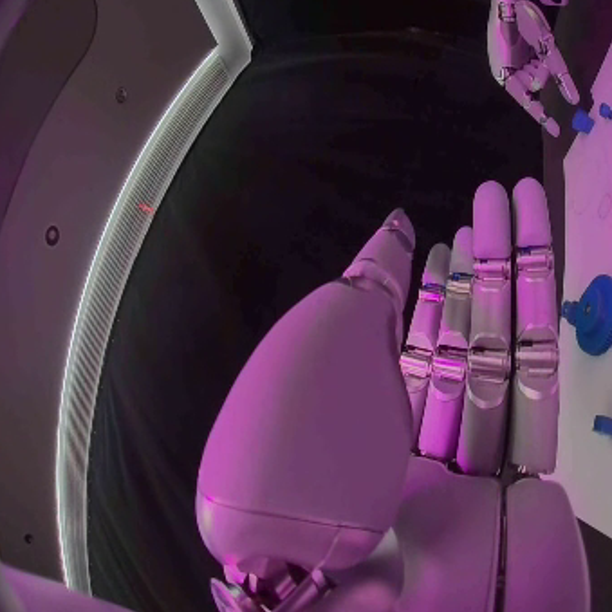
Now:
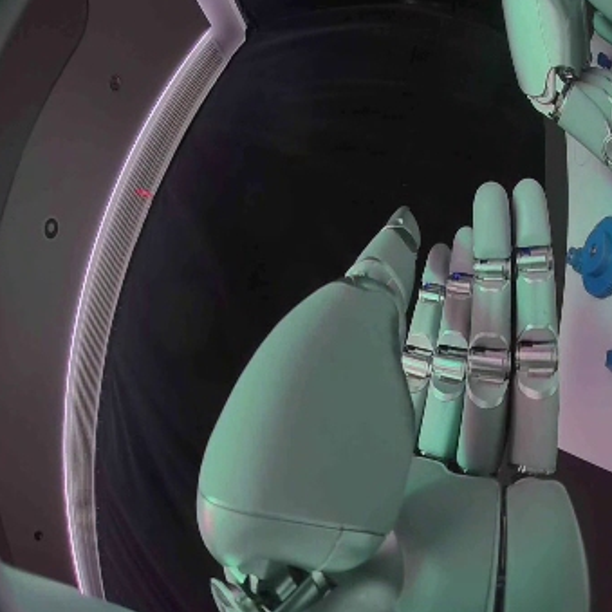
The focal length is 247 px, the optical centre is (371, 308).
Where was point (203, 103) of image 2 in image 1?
[208, 120]
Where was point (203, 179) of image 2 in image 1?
[204, 198]
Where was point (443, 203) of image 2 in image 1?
[441, 239]
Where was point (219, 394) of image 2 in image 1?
[213, 416]
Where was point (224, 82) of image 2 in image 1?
[230, 100]
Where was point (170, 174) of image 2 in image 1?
[173, 188]
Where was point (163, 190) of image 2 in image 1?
[165, 204]
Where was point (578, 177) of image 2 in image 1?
[576, 226]
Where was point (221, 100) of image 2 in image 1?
[225, 118]
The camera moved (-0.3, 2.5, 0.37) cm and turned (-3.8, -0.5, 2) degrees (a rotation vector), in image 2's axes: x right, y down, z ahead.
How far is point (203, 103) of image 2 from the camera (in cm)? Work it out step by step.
In image 1: (208, 120)
Lens distortion: too large to triangulate
Estimated depth ≈ 89.8 cm
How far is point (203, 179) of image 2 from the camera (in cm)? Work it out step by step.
In image 1: (204, 198)
Lens distortion: too large to triangulate
Estimated depth ≈ 75.9 cm
